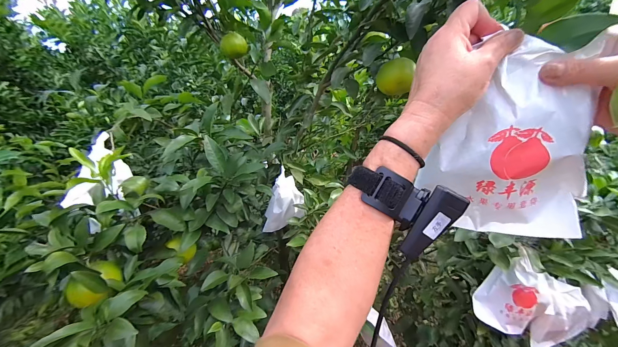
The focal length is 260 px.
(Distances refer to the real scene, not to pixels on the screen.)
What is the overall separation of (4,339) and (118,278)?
0.655 meters

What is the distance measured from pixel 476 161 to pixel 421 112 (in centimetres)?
7.6

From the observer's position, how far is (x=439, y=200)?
226 millimetres

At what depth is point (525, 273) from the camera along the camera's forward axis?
0.511 meters

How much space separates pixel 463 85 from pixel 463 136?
0.208 ft

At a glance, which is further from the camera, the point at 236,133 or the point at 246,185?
the point at 246,185

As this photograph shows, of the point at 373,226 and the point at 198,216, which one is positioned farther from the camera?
the point at 198,216

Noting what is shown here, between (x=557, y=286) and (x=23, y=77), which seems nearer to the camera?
(x=557, y=286)

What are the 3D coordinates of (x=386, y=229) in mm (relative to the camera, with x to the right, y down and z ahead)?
(68, 49, 229)

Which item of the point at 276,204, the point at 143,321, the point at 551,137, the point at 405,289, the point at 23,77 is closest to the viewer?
the point at 551,137

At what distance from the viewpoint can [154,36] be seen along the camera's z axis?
1322mm

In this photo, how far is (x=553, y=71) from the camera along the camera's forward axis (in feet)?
0.725

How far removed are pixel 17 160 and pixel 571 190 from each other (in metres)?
1.431

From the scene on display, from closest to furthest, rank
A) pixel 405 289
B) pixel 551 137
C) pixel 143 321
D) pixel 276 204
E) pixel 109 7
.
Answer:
1. pixel 551 137
2. pixel 143 321
3. pixel 276 204
4. pixel 405 289
5. pixel 109 7

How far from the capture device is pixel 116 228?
388 mm

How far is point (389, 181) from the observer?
22.3cm

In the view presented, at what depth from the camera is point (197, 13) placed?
0.645m

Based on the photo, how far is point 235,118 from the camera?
826 millimetres

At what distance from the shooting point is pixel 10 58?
1750mm

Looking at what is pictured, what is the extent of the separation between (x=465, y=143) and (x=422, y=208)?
8.2cm

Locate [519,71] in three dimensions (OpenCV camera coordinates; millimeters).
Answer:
(194, -94, 243)

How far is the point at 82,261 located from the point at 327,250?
36.7 cm

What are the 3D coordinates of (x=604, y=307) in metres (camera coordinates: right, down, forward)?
(0.747, 0.340, 0.667)
